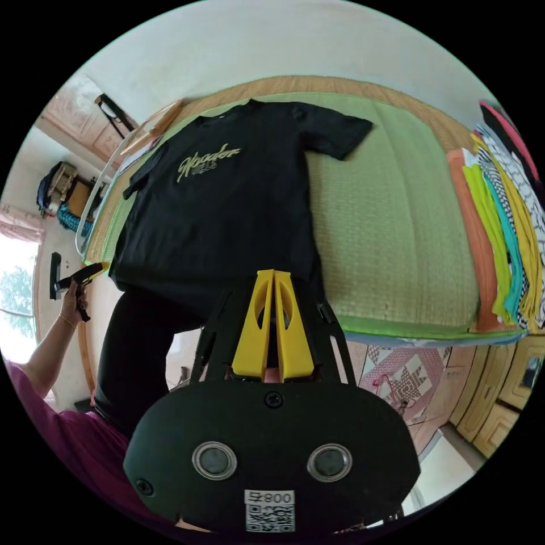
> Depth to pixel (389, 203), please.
26.0 centimetres
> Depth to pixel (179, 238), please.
34.4 centimetres
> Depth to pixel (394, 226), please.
25.3 centimetres
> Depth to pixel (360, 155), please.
28.5 centimetres
